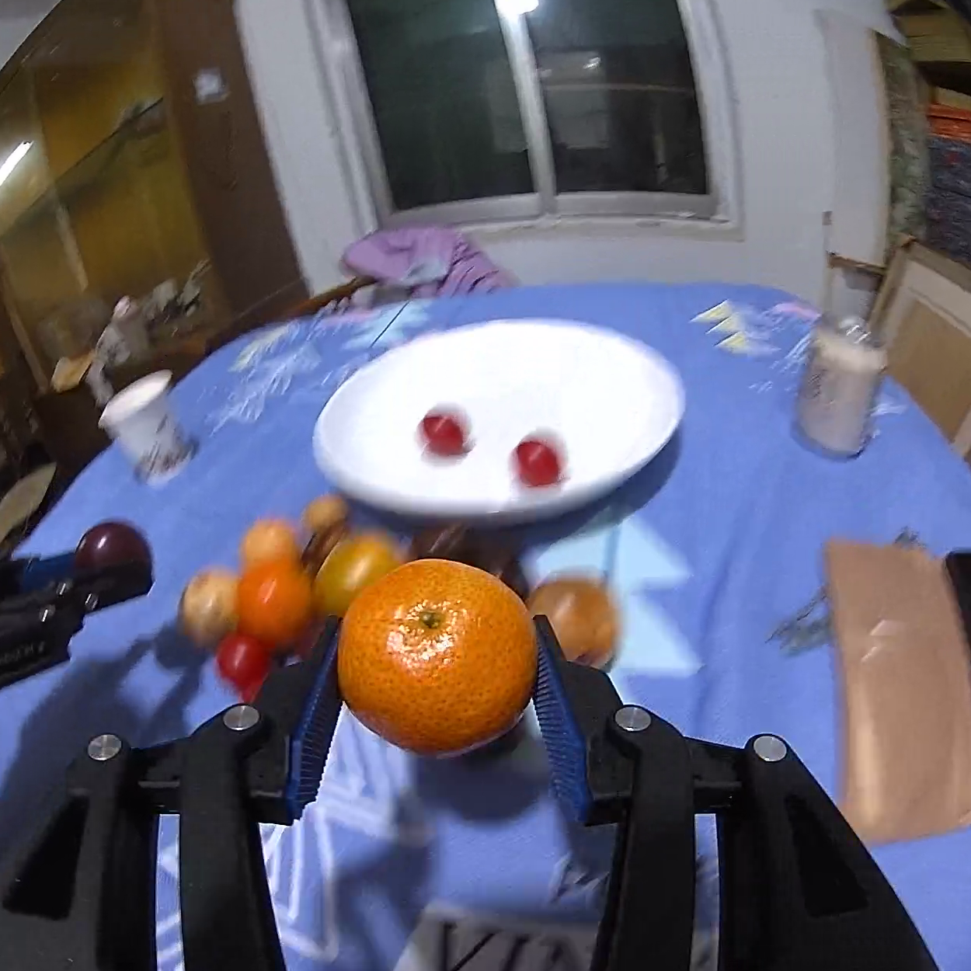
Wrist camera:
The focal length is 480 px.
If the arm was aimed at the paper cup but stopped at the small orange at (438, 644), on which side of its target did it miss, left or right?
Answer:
right
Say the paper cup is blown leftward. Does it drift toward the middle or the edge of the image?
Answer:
the edge
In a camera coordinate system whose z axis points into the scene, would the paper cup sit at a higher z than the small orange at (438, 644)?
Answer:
yes
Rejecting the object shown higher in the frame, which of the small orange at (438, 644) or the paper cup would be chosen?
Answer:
the small orange
